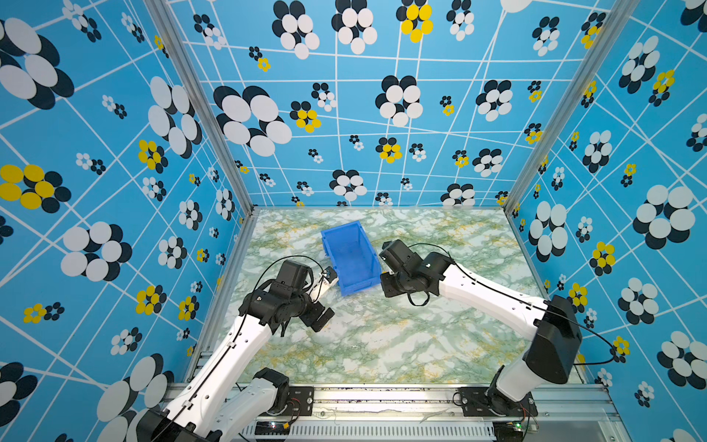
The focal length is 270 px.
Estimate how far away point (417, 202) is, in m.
1.25
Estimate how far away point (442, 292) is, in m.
0.56
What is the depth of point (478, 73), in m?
0.84
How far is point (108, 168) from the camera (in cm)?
58.3
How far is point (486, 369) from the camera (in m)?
0.80
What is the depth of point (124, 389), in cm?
63.9
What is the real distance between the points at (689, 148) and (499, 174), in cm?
57.1
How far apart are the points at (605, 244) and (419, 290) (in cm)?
60.2
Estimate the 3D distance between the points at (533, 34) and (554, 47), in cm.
7.9
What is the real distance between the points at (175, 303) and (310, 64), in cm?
81.9
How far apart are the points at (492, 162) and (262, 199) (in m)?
1.00
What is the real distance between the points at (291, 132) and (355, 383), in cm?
86.3
